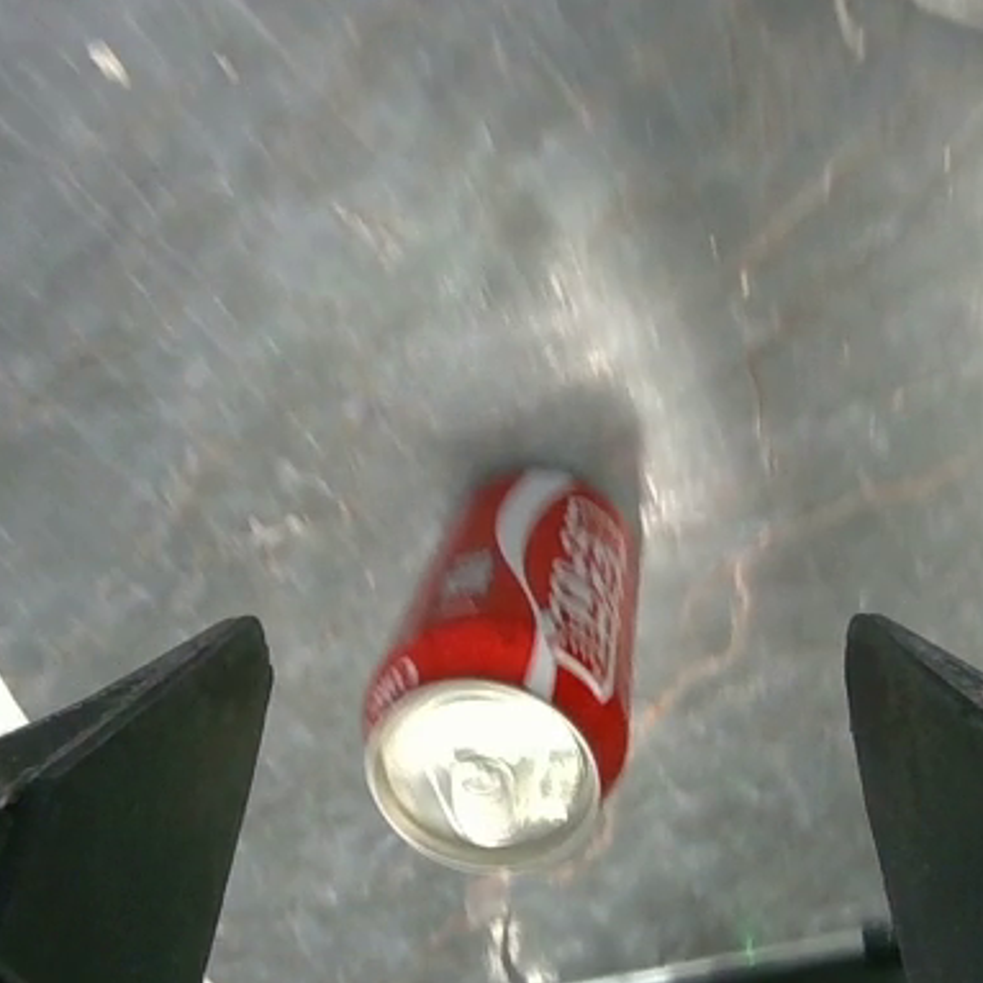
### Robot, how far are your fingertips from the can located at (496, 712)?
approx 7.8 centimeters

